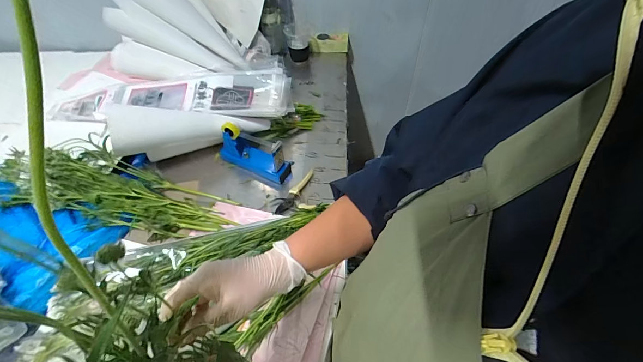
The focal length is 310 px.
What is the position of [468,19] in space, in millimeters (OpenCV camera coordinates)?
(478, -523, 1010)

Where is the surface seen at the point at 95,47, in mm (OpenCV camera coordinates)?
(-893, -529, 1232)

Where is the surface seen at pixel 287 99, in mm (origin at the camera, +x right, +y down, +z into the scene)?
(-94, -224, 856)

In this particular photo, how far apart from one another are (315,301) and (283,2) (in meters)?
0.777

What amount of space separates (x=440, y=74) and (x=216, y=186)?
91.2 cm

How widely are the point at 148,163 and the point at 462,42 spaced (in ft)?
3.532

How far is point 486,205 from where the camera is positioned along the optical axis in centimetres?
20.2

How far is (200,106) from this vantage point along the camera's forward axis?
0.839m

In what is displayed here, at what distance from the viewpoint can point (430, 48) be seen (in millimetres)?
1058

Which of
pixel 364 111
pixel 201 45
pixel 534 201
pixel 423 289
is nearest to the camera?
pixel 534 201

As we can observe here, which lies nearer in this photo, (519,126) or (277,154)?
(519,126)

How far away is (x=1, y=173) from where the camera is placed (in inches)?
31.06

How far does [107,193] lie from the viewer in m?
0.711

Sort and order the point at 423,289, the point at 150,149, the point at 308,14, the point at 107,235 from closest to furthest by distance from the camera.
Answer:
the point at 423,289 < the point at 107,235 < the point at 150,149 < the point at 308,14

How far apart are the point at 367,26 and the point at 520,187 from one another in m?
0.937

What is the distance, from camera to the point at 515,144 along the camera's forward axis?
0.192 meters

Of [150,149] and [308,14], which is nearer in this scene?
[150,149]

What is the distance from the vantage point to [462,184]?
0.744ft

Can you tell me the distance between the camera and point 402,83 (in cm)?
116.3

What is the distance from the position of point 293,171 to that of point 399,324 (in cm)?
62.5

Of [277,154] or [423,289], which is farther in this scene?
[277,154]

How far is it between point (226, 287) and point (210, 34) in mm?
790

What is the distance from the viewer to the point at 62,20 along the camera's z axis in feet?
3.750
